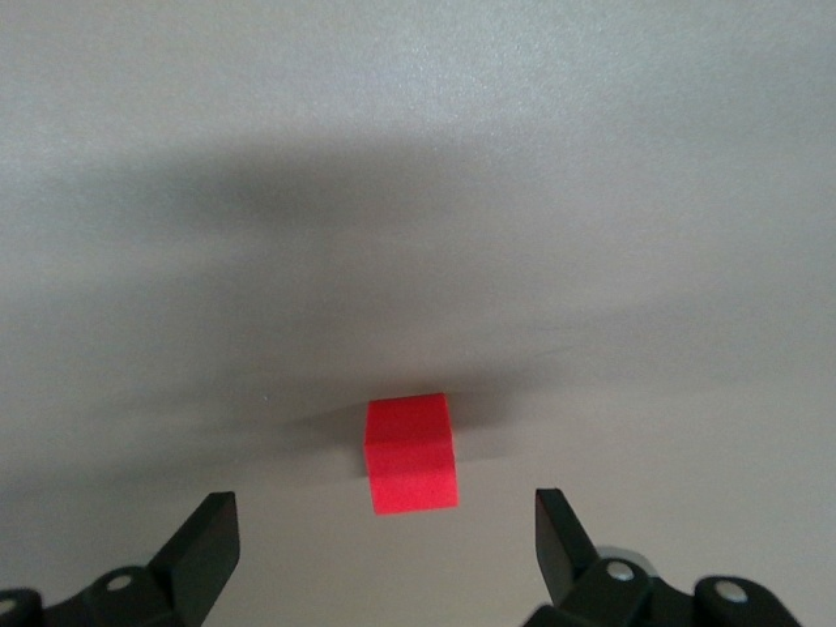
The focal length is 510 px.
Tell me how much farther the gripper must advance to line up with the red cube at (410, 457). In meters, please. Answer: roughly 0.034 meters
